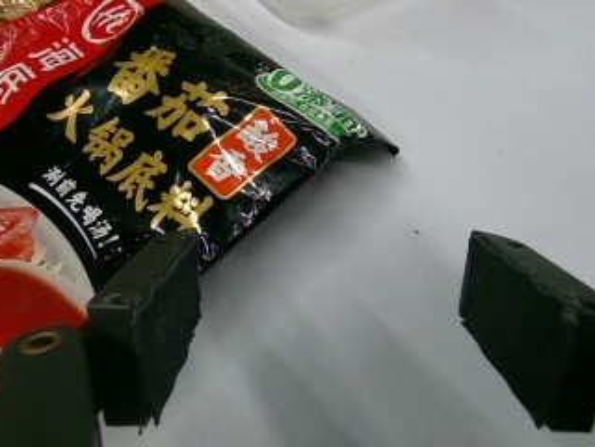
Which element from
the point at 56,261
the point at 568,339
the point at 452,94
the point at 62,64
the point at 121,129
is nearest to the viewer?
the point at 568,339

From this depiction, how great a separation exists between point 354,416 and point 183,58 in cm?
12.9

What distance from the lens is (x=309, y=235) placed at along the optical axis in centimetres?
14.6

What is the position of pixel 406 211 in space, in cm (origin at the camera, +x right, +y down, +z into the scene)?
(4.1, -0.5, 15.3)

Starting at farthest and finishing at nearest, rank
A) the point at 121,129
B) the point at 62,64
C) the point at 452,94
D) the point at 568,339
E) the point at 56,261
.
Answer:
the point at 452,94 → the point at 62,64 → the point at 121,129 → the point at 56,261 → the point at 568,339

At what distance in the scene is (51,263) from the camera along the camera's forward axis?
11.1 centimetres

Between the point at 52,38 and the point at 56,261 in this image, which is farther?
the point at 52,38

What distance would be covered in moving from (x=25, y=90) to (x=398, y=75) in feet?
0.52

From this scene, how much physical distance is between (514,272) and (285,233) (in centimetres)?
8.2

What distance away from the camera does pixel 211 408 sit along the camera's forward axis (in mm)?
115

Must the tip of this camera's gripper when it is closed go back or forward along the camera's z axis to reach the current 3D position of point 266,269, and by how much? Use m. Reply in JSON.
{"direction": "forward", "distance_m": 0.026}

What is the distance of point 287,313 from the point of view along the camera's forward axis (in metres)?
0.13

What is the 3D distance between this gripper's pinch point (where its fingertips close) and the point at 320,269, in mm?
28

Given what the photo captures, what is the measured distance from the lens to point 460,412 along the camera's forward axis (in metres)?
0.12

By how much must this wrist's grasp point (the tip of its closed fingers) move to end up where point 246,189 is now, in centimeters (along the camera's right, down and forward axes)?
(-2.3, -1.9, 1.0)

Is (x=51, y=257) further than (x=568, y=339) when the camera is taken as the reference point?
Yes

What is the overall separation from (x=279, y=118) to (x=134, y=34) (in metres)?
0.07

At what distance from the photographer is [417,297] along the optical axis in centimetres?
13.4

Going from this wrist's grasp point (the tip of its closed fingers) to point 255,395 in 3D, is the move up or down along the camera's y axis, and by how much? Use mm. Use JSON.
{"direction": "down", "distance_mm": 42}

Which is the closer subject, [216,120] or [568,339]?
[568,339]

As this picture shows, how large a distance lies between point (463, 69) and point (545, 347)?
163mm

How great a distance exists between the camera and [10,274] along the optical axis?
0.357 feet

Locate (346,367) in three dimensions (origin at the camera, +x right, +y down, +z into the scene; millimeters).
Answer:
(15, 44, 122)

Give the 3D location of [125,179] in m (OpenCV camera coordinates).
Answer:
(-0.054, -0.014, 0.124)

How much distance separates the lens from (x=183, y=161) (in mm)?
124

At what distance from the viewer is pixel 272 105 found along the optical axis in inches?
5.26

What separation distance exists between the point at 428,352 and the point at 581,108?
141 mm
